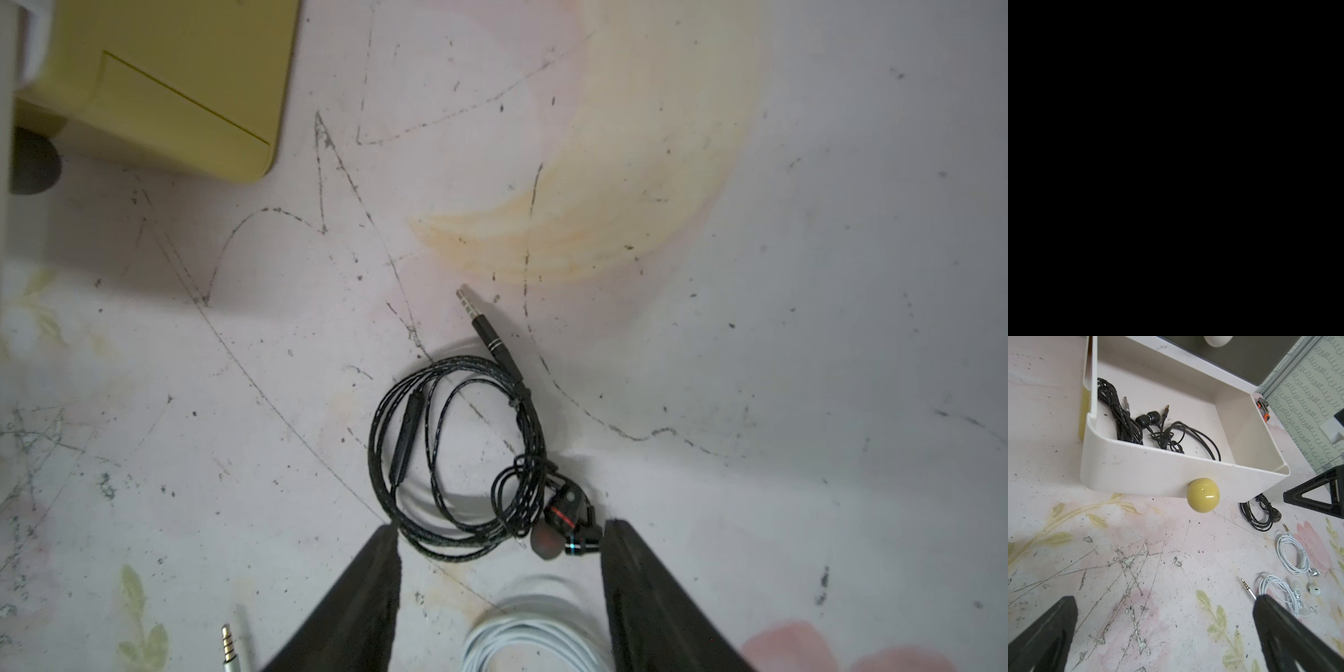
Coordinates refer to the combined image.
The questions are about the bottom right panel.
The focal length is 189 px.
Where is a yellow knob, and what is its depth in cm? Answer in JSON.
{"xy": [1202, 494], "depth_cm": 15.7}
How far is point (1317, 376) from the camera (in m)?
0.618
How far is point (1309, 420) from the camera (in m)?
0.648
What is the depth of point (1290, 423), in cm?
69.7
